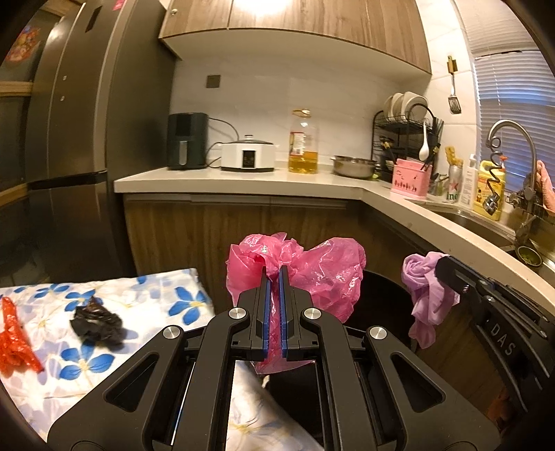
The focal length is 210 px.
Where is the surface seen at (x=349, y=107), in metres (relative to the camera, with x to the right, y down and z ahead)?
(0.471, -0.724, 1.152)

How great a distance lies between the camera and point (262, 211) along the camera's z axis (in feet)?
2.493

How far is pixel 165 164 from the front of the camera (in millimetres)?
1133

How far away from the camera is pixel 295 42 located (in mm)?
816

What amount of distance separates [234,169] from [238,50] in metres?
0.763

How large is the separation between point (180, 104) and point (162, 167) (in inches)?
16.17

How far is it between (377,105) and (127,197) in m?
1.523

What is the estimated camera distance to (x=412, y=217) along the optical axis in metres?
0.436

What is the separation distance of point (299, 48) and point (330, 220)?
3.148 ft

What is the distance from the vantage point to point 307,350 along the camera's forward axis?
66 millimetres

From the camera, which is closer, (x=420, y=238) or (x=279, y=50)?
(x=420, y=238)

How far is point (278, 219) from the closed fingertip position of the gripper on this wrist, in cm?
64.5

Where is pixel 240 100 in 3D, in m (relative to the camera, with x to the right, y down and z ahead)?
(-0.209, -0.714, 1.103)

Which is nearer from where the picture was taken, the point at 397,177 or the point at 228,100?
the point at 397,177

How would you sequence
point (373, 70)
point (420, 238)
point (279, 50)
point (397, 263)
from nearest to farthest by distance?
point (420, 238) < point (397, 263) < point (279, 50) < point (373, 70)

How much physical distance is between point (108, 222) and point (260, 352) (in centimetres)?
86.3

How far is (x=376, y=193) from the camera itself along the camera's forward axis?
63.0 cm

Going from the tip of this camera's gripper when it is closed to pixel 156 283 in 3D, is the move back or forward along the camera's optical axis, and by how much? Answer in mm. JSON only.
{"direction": "forward", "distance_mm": 253}

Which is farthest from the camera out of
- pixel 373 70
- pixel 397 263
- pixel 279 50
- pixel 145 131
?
pixel 373 70

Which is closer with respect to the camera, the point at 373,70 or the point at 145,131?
the point at 145,131

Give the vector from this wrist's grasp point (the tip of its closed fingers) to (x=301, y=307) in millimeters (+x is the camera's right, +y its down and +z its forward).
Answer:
(12, 3, -43)

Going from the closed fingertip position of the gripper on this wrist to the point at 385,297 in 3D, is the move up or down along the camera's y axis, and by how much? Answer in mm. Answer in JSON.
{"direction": "down", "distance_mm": 95}

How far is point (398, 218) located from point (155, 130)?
1.185 meters

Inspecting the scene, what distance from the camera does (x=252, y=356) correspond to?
67 millimetres

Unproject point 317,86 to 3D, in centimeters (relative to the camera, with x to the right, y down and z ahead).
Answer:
(26.4, -83.2, 109.8)

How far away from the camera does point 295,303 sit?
3.55 inches

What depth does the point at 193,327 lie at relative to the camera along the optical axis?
11.43 inches
